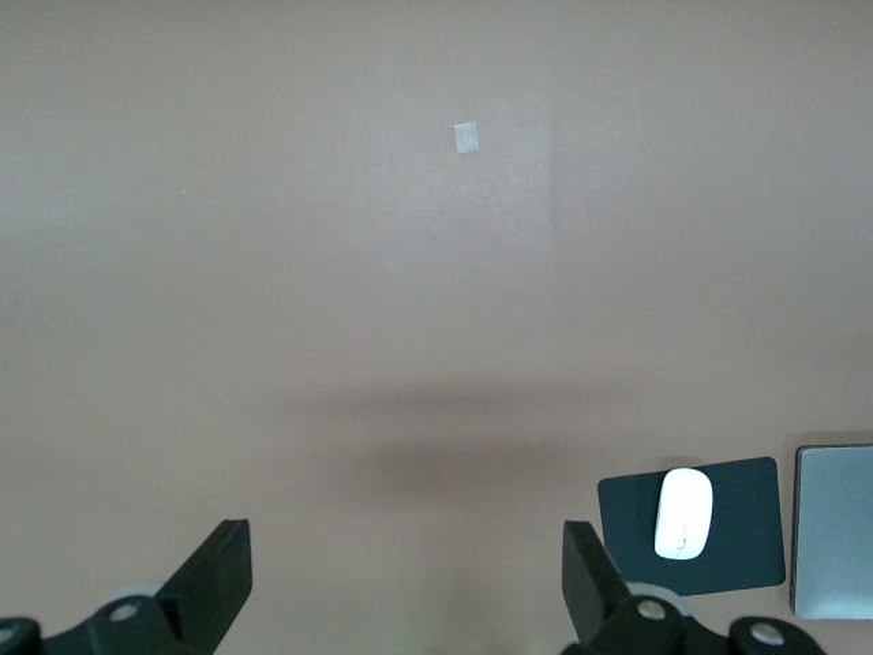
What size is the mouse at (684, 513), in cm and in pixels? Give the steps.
Physical span ≈ 11.2 cm
Edges: (678, 560), (690, 468)
Span in pixels = √((690 − 678)² + (560 − 468)²) = 93 px
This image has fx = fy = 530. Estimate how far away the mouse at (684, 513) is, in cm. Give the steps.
Distance = focal length × physical span / span in pixels = 530 × 11.2 / 93 = 63.8 cm
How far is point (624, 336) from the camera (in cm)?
59.7
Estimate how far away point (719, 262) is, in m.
0.580
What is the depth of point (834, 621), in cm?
63.3
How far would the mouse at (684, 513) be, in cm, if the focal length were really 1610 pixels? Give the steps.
Distance = focal length × physical span / span in pixels = 1610 × 11.2 / 93 = 193.9 cm
